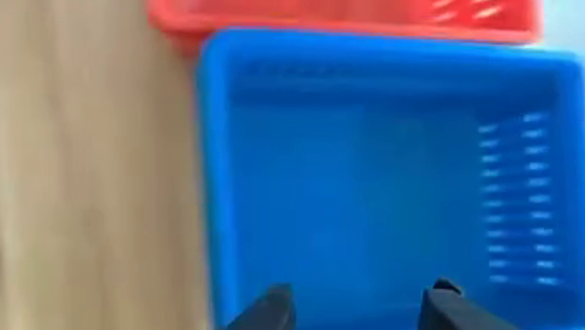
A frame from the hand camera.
Query: Tell me how far into the scene pixel 194,324 sits, measured from the camera.
A: 129.0 cm
B: 12.3 cm
C: 58.9 cm
D: 26.9 cm
Result: D
Query: Depth to pixel 322,94, please.
A: 39.1 cm
B: 24.5 cm
Result: B
Query: Roughly how far is pixel 77,115 from pixel 194,324 in the actual scene?
A: 16.1 cm
B: 11.3 cm
Result: B
Query: Guess how far pixel 124,170 is from the lens.
A: 54.7 cm
B: 231.5 cm
C: 26.6 cm
D: 112.6 cm
Result: C
Query: How long would a straight line from pixel 322,94 to pixel 124,170 be?
A: 2.1 cm
B: 22.0 cm
C: 4.6 cm
D: 10.1 cm
Result: D
Query: Between pixel 546,166 and pixel 514,122, what's the distance?
A: 2.7 cm
B: 1.7 cm
Result: A
Query: Estimate the camera's range to pixel 514,122.
A: 12.8 cm
B: 25.5 cm
C: 6.4 cm
Result: B
Query: Could you check if pixel 254,224 is closer to the camera than 10 cm?
A: Yes
B: No
Result: B
